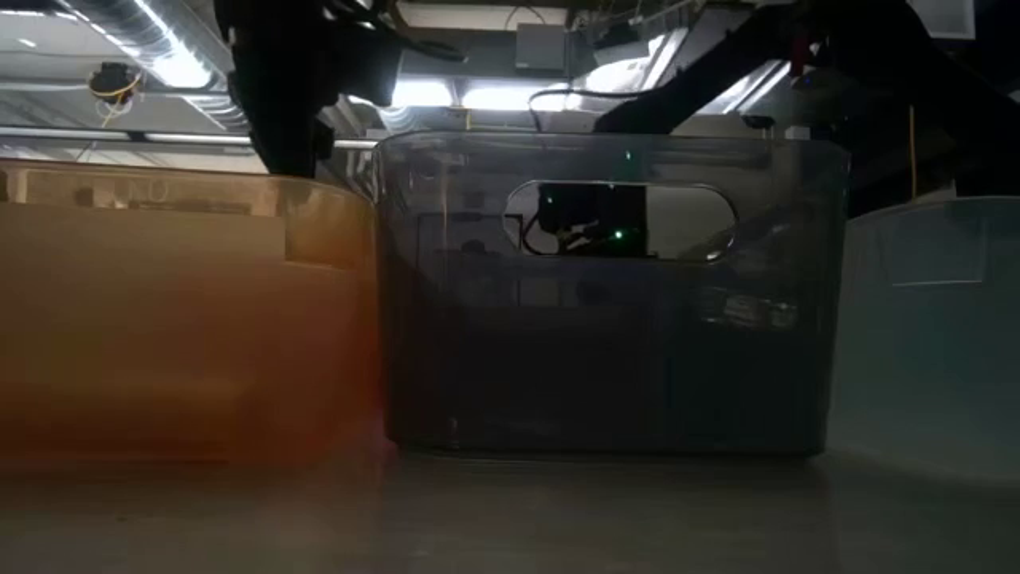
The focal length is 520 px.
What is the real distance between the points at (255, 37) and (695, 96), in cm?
43.6
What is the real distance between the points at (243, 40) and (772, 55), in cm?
50.3
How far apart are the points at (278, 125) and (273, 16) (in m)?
0.068
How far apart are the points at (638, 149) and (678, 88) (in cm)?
7.6
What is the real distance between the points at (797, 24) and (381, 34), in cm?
39.4
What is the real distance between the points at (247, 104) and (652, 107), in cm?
43.1
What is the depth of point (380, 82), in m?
0.384
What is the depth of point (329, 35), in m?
0.302
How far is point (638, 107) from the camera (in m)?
0.592
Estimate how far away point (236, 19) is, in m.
0.299
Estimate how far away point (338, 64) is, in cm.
37.1
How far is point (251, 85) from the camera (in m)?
0.317
